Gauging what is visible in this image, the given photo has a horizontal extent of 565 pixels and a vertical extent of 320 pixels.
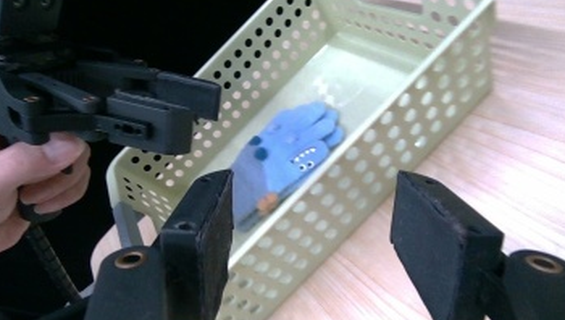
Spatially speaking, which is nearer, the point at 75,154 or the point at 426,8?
the point at 75,154

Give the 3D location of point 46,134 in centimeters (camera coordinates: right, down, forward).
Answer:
(-11.2, -1.2, 16.4)

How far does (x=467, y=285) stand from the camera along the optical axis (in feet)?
0.23

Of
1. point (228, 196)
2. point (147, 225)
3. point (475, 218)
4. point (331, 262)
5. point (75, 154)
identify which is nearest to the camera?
point (475, 218)

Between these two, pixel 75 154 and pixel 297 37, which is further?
pixel 297 37

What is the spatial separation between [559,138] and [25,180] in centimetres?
32.0

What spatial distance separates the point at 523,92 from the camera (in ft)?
0.81

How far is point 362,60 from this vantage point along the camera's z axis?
355mm

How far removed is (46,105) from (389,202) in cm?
21.9

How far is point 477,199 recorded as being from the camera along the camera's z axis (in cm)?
22.7

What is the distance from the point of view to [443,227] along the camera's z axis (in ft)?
0.25

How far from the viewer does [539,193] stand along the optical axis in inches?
8.25

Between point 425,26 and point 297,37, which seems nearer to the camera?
point 425,26

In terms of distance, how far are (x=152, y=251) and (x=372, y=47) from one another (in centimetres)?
33.6

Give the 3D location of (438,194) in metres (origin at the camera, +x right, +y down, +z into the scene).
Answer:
(0.038, 0.008, 0.085)

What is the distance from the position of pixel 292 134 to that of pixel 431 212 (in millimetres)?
240

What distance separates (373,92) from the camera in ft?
1.06

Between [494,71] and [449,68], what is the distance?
7.9 cm

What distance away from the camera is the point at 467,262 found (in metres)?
0.07

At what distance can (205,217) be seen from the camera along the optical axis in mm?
75

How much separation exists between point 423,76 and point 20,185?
9.60 inches

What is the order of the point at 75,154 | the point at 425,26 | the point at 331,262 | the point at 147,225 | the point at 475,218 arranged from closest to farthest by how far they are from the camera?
the point at 475,218, the point at 75,154, the point at 331,262, the point at 425,26, the point at 147,225

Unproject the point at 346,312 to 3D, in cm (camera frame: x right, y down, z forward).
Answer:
(4.3, 10.2, 23.2)
